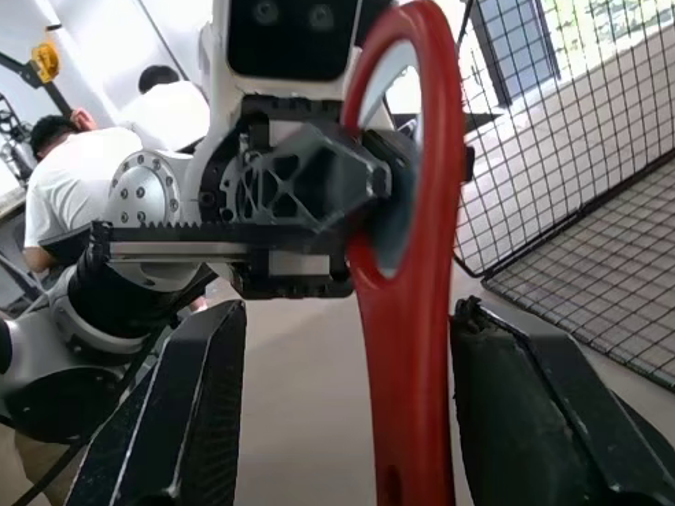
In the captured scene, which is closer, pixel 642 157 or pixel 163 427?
pixel 163 427

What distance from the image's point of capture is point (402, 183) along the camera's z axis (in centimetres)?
8.2

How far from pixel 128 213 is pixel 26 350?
0.346ft

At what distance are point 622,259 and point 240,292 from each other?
0.268 meters

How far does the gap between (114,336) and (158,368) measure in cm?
25.8

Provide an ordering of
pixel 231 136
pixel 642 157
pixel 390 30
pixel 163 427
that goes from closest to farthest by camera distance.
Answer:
pixel 163 427 < pixel 390 30 < pixel 231 136 < pixel 642 157

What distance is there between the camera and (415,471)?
73mm

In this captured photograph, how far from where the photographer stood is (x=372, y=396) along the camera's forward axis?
83 millimetres

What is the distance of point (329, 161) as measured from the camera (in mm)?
97

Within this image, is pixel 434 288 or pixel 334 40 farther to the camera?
pixel 334 40

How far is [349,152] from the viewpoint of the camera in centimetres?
8.9

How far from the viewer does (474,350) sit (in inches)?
3.22

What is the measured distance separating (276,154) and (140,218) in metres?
0.170

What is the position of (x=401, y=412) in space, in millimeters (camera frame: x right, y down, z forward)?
(9, 22, 76)

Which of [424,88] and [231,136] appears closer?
[424,88]

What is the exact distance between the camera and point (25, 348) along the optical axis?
294mm

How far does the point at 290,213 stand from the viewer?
0.110 metres

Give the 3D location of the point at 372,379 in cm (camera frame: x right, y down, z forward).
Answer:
(0.5, 1.9, 8.3)

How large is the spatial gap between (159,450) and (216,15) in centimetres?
15.4

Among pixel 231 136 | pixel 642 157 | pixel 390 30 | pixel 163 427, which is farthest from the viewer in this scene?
pixel 642 157

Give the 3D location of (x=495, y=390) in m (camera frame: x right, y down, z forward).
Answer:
(0.022, 0.019, 0.076)

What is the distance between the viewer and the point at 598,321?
30.5 centimetres

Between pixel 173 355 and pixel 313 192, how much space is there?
0.043 metres
